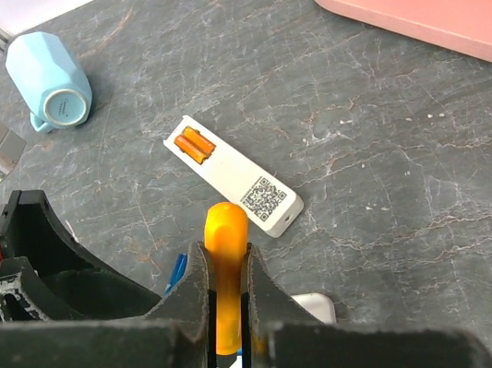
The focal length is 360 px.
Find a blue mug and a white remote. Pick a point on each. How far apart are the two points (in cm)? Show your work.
Blue mug: pixel (49, 77), depth ≈ 39.5 cm
White remote: pixel (269, 202), depth ≈ 25.8 cm
Gap across the image ≈ 26.9 cm
Depth gap = 39.5 - 25.8 = 13.7 cm
Straight-line distance = √(gap across the image² + depth gap²) = √(26.9² + 13.7²) = 30.2 cm
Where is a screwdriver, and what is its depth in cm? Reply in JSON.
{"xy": [225, 227], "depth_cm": 12.5}
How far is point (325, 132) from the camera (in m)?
0.28
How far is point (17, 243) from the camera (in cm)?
19.4
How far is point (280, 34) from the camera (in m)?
0.34
